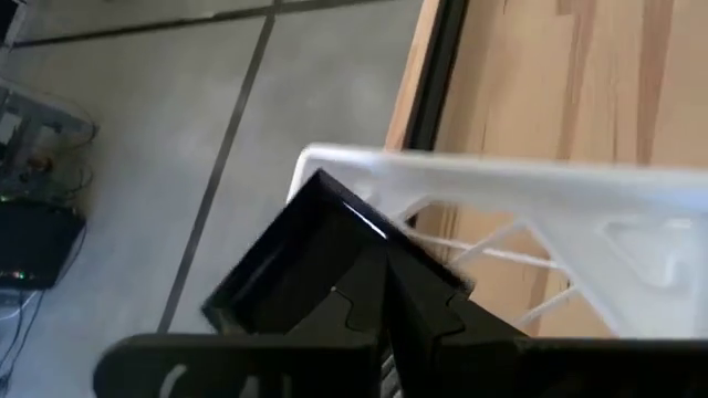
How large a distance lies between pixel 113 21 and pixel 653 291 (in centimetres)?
358.9

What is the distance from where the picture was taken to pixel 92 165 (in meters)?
2.272

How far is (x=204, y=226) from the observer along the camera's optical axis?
164.0 cm

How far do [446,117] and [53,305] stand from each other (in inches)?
103.29

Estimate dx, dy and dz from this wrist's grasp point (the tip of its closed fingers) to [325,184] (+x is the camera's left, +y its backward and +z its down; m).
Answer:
(0.020, -0.007, -0.025)

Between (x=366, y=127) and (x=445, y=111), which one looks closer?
(x=445, y=111)

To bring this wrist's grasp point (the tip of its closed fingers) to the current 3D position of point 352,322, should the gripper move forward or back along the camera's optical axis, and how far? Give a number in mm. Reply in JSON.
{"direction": "back", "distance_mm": 48}

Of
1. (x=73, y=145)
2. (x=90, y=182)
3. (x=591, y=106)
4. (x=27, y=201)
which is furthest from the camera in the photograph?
(x=73, y=145)

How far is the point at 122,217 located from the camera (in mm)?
1968

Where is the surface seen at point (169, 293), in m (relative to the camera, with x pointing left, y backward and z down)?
(0.855, -1.630, 0.420)

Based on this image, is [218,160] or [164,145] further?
[164,145]

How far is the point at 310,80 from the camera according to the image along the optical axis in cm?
158.4

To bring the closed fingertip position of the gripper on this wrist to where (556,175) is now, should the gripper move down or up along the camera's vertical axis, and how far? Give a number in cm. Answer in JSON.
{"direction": "up", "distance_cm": 2.7}

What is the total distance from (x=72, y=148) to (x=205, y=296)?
1.783 m

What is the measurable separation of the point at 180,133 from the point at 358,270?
2.113 metres

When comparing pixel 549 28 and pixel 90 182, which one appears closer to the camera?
pixel 549 28

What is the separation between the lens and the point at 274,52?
1750 millimetres

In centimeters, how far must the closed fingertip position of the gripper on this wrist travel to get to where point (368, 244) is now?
0.9

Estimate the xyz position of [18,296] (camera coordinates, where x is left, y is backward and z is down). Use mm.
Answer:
(2098, -2199, 590)

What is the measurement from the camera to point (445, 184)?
0.397ft

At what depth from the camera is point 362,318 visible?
62 millimetres

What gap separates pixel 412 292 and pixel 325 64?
5.330 ft

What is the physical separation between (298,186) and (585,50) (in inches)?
9.47

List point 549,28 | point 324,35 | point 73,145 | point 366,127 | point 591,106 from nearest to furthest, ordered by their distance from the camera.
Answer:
1. point 591,106
2. point 549,28
3. point 366,127
4. point 324,35
5. point 73,145

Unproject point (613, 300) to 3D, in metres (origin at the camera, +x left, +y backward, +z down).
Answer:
(-0.071, -0.097, 0.027)

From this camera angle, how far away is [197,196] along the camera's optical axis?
1722 mm

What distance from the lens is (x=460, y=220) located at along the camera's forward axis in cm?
26.1
